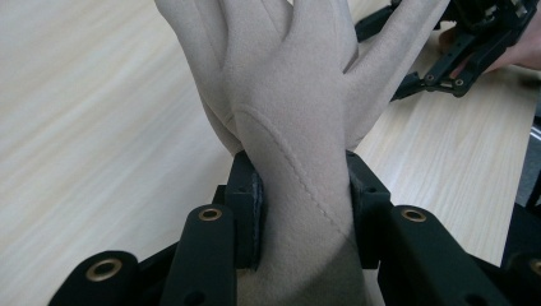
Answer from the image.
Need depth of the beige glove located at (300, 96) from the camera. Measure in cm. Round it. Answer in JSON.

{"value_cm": 8}

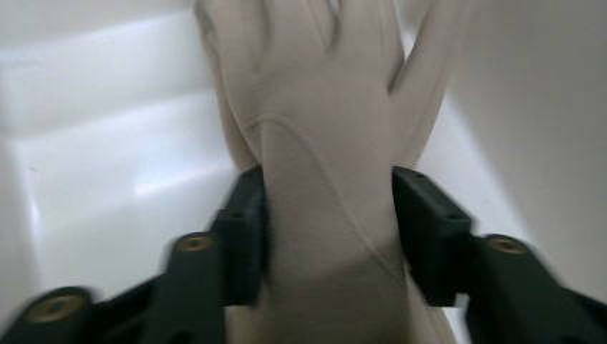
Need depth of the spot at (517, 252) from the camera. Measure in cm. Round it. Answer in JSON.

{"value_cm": 7}

